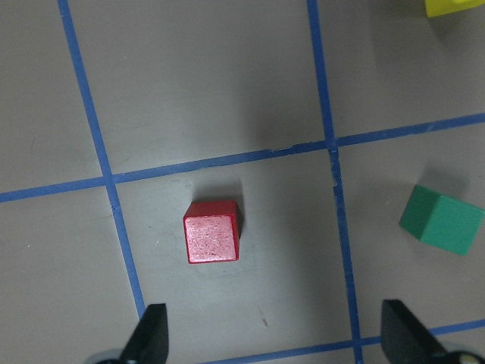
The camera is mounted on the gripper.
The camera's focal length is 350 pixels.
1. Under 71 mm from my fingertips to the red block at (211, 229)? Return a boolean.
False
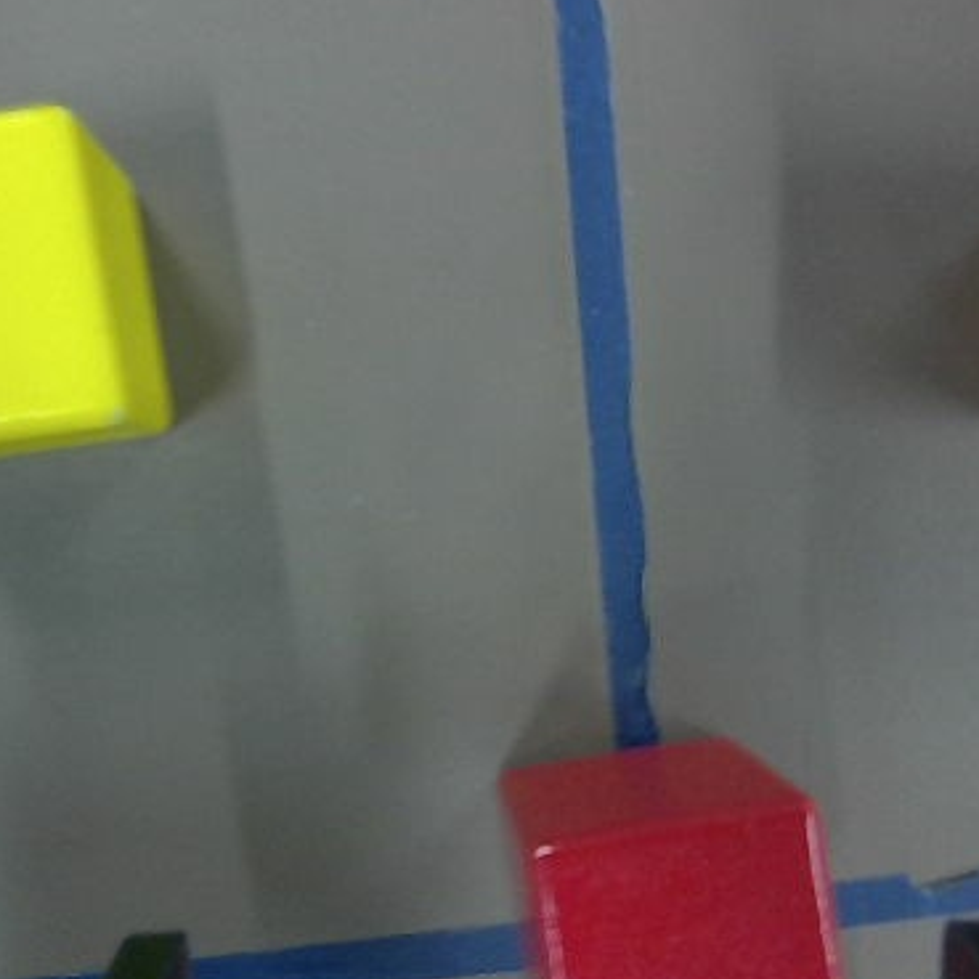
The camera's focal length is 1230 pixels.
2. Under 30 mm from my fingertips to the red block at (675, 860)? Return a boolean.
False
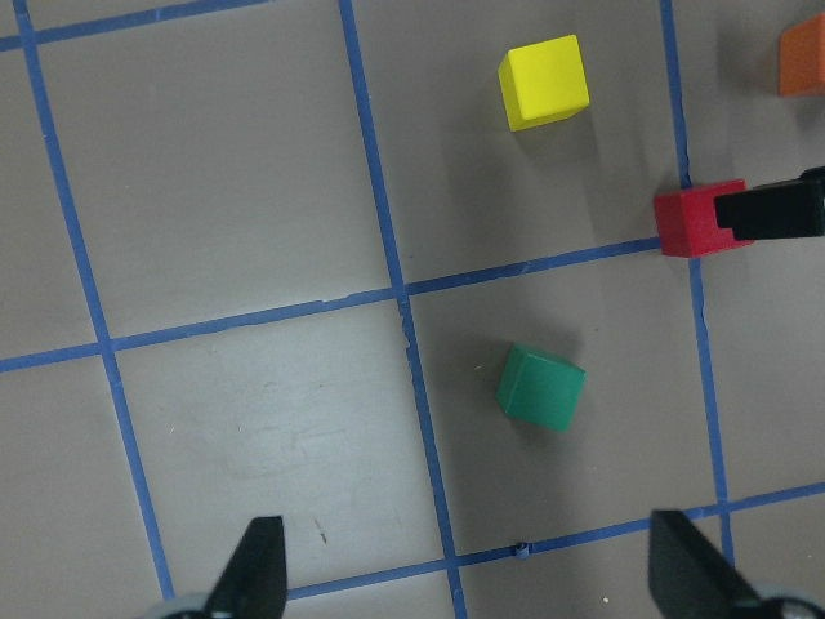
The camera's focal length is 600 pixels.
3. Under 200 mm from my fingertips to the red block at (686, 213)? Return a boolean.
False
